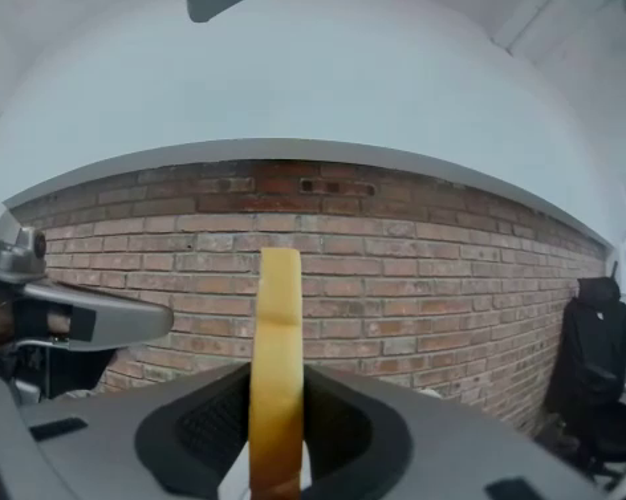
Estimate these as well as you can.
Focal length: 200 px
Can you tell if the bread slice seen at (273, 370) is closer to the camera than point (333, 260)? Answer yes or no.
yes
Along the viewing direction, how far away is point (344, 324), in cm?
The depth is 52.4 cm.
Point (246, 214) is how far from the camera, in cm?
Maybe 53.3 cm.
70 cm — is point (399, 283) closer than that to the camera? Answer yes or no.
yes
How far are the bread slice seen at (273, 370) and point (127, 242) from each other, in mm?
Looks like 676 mm.
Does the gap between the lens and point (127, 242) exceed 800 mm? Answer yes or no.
no
